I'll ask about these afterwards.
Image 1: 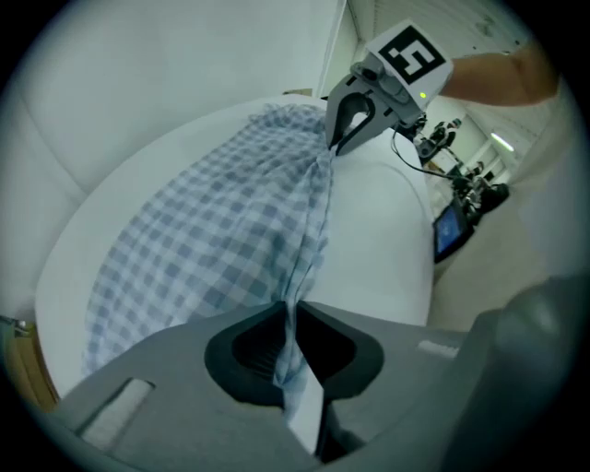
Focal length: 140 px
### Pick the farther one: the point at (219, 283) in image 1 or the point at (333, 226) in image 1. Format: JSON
{"answer": "point at (333, 226) in image 1"}

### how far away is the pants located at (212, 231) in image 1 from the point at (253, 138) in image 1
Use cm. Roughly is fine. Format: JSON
{"answer_cm": 19}

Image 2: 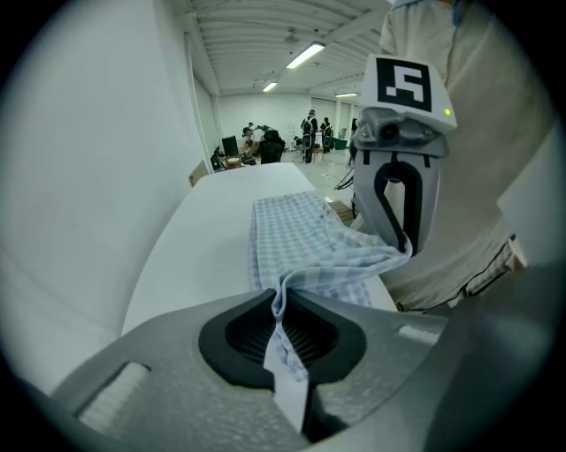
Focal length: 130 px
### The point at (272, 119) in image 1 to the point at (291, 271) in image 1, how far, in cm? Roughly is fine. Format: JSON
{"answer_cm": 30}

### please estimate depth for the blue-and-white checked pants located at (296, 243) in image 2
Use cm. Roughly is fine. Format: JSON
{"answer_cm": 31}

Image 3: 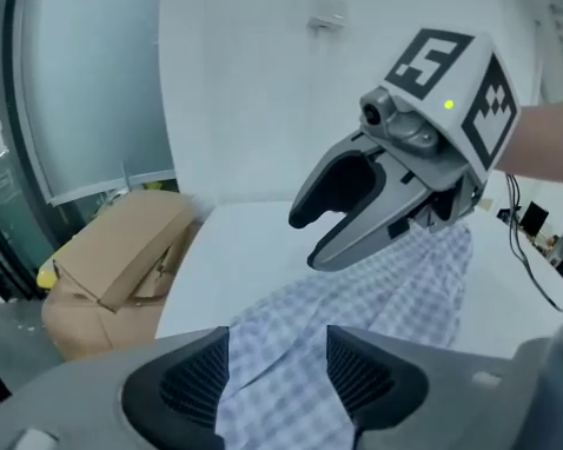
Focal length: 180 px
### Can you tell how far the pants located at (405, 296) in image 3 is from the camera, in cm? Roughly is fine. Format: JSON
{"answer_cm": 23}

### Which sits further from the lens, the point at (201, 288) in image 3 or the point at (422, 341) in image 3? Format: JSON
{"answer": "point at (201, 288) in image 3"}

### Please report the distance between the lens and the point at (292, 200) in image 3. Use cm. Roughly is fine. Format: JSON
{"answer_cm": 54}

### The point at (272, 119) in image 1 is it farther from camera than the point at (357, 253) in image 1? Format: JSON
{"answer": true}

